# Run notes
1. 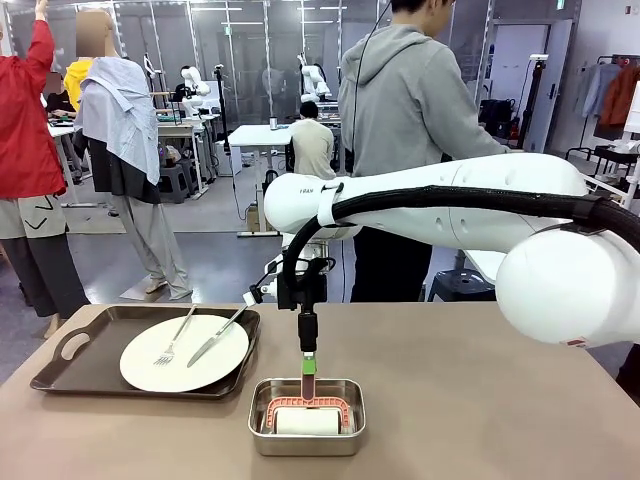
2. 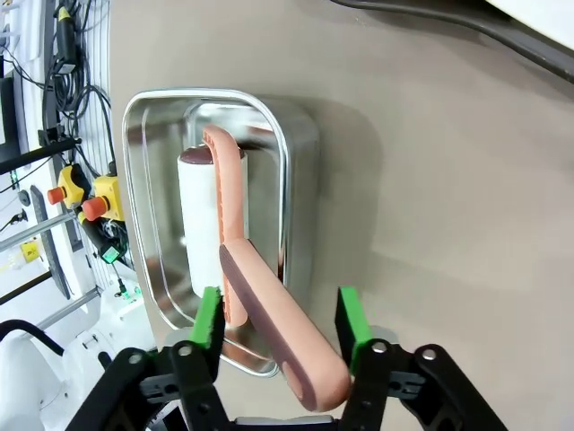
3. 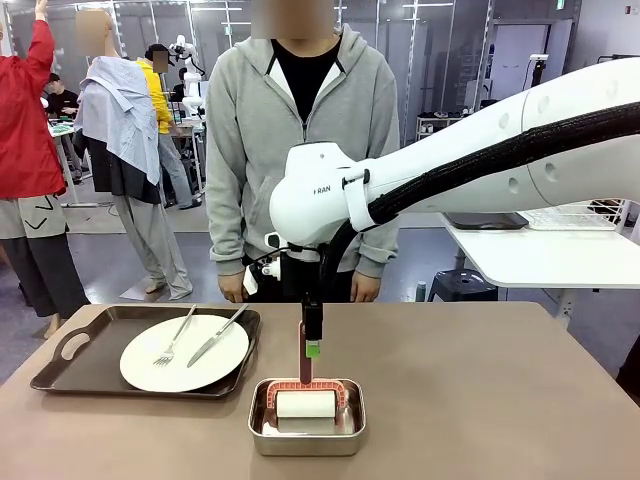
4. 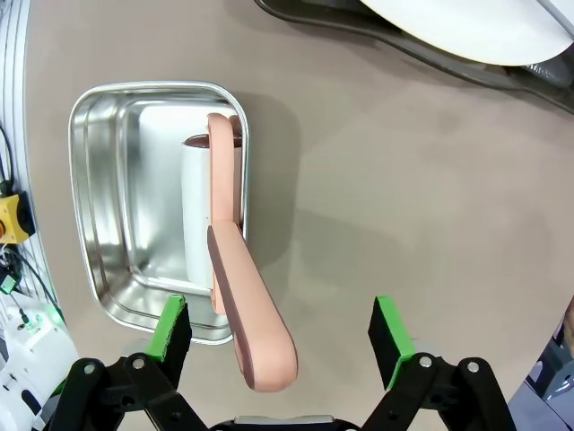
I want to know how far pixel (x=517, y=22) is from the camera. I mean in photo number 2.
Looks like 94 millimeters.
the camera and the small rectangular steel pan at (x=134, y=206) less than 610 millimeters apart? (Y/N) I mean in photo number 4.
Y.
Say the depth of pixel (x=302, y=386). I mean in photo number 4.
Its depth is about 321 millimeters.
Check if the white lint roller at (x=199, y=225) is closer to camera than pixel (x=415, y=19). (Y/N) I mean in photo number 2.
N.
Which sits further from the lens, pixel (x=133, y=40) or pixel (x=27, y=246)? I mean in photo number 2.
The more distant is pixel (x=27, y=246).
